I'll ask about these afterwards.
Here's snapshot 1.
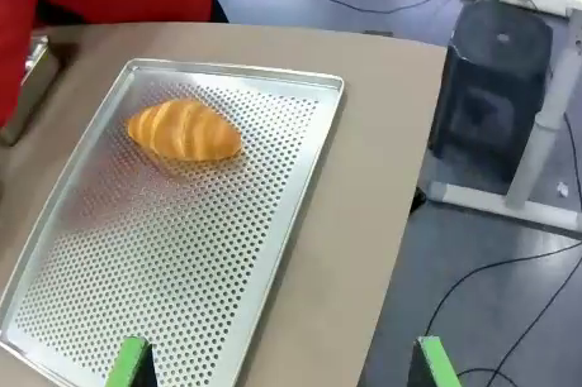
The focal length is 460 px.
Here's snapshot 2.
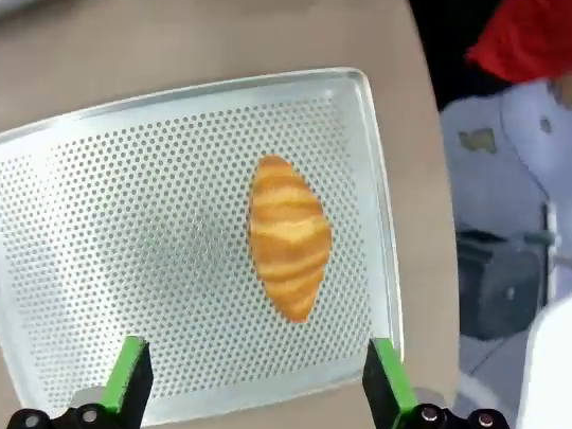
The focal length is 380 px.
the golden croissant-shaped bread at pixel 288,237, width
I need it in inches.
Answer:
2.8 inches
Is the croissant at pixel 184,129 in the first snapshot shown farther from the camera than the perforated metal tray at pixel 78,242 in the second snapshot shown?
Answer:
yes
